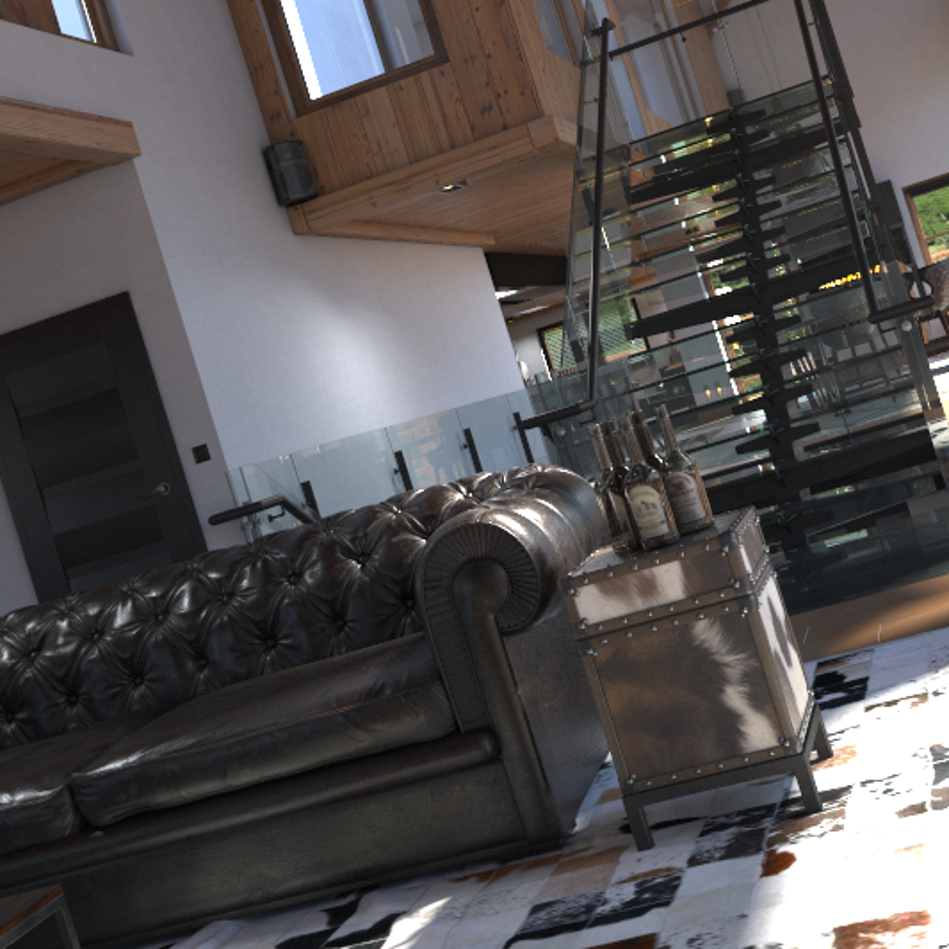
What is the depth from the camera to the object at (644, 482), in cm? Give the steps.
Edge pixels: (622, 415), (661, 546)
True size across the view: about 29.3 cm
Size in pixels = sqrt((661 - 622)^2 + (546 - 415)^2) = 137 px
Focal length: about 1580 px
Depth = focal length * true size / size in pixels = 1580 * 29.3 / 137 = 337.9 cm
